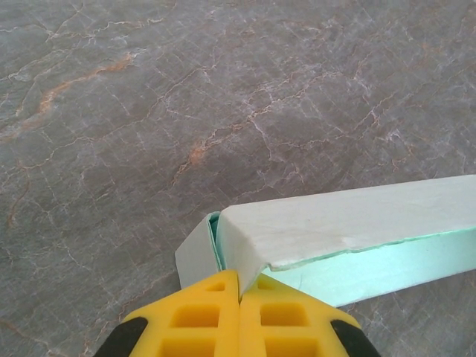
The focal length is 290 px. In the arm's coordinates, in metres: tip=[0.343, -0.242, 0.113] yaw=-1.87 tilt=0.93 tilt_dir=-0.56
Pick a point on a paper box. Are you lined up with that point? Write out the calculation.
Paper box: pixel (346, 247)
Where the gripper would land, going straight down: (238, 287)
Gap right in the picture ≈ 0.022 m
Gap up in the picture ≈ 0.009 m
Picture right, in the arm's axes = (cos(yaw), sin(yaw)) = (cos(-1.87), sin(-1.87)) = (-0.295, -0.956)
Picture up, in the arm's axes = (-sin(yaw), cos(yaw)) = (0.956, -0.295)
Move = gap right × picture right + gap up × picture up = 0.022 × (-0.295, -0.956) + 0.009 × (0.956, -0.295) = (0.002, -0.024) m
Goal = tip + move = (0.343, -0.242) + (0.002, -0.024) = (0.345, -0.266) m
Length of the move = √(0.002² + (-0.024)²) = 0.024 m
Lined up (within 0.02 m)? 0.024 ≥ 0.02, so no
